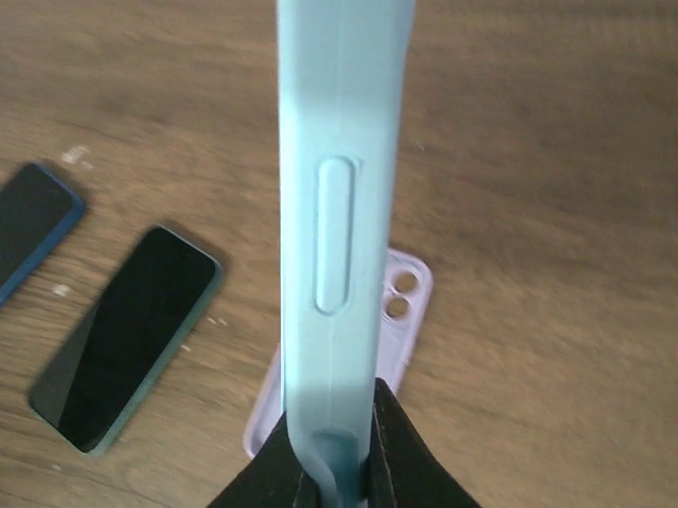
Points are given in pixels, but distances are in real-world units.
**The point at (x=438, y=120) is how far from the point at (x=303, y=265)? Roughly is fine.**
29 cm

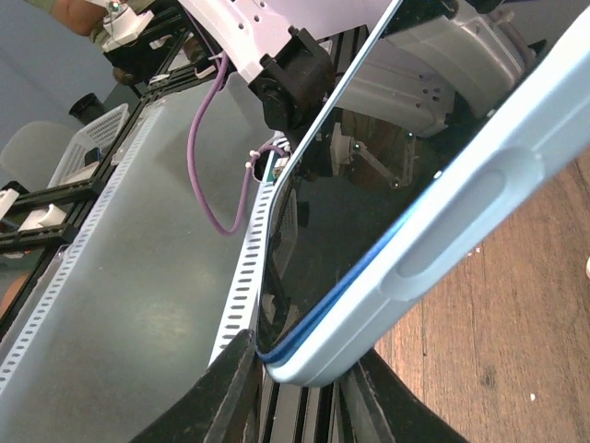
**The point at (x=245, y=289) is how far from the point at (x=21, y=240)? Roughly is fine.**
55 cm

